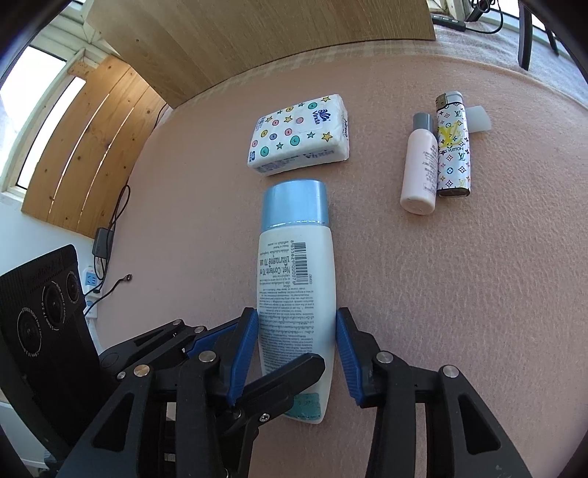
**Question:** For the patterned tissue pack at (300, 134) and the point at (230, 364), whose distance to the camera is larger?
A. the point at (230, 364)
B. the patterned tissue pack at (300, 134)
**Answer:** B

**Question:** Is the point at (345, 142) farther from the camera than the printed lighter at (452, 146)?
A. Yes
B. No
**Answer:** A

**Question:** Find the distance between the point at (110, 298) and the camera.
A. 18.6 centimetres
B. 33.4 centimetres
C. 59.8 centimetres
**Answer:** B

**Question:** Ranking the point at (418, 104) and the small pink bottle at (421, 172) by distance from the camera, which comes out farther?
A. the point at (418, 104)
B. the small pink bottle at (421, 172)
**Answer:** A

